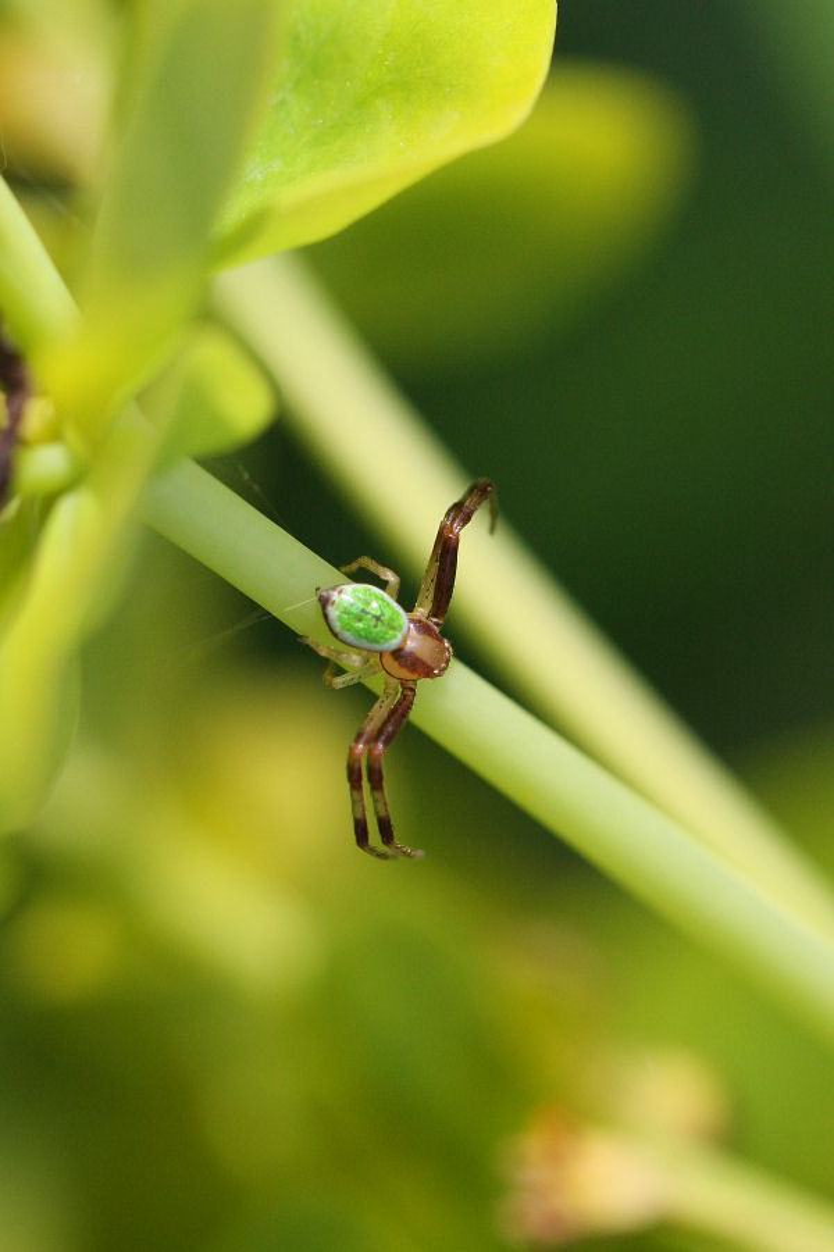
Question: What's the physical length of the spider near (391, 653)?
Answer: Around 1.2 cm, longest side.

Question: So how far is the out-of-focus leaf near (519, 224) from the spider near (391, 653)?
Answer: Somewhere around 2.4 cm.

